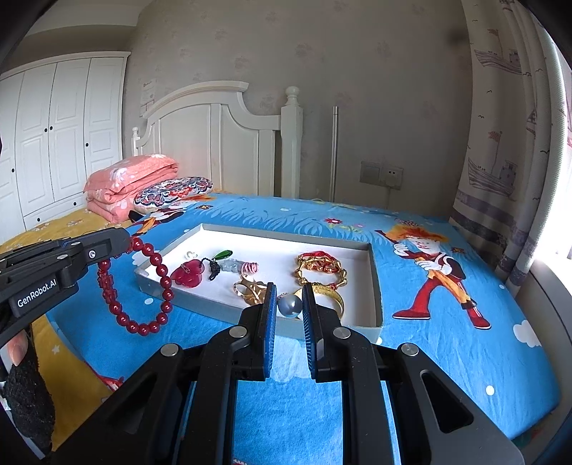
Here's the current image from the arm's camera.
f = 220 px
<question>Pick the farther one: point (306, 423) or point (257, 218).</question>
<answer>point (257, 218)</answer>
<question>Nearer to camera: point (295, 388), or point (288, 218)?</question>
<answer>point (295, 388)</answer>
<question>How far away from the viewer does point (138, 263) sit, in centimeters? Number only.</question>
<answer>30.9</answer>
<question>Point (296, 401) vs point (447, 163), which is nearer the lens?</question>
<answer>point (296, 401)</answer>
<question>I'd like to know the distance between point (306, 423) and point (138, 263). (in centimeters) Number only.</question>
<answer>34.1</answer>
